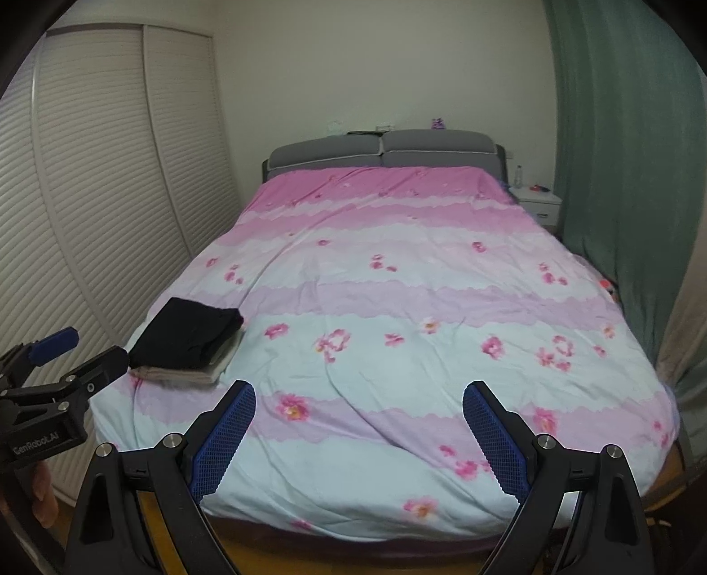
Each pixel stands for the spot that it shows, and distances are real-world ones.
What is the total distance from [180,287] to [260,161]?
1.67 metres

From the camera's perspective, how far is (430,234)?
1.01 m

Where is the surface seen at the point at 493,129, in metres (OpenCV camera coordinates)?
(1.107, -1.288, 1.764)

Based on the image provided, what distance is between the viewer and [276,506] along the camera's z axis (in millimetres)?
353

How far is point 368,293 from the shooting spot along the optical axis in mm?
778

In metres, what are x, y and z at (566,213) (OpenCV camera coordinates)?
(1.613, -0.592, 1.607)

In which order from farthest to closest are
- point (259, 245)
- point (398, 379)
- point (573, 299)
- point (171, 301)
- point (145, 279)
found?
point (145, 279) → point (259, 245) → point (171, 301) → point (573, 299) → point (398, 379)

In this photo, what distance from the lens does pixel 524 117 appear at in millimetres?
1612

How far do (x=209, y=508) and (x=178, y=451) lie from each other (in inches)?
21.20

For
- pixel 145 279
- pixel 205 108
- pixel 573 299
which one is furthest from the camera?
pixel 205 108

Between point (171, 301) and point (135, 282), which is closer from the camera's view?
point (171, 301)

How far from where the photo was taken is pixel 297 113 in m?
1.94

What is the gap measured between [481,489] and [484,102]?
7.798 feet

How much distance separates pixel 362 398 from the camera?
53.6cm

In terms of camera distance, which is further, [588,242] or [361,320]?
[588,242]

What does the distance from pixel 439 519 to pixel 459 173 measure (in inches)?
64.58

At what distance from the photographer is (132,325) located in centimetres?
117.7

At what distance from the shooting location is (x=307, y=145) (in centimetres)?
193.4

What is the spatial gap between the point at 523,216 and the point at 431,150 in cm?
100.1

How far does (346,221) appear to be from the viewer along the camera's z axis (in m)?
1.19

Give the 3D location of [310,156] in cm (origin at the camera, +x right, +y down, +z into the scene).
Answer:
(-32.9, -98.7, 191.2)

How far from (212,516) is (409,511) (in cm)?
41.0

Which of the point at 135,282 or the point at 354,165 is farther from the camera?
the point at 354,165
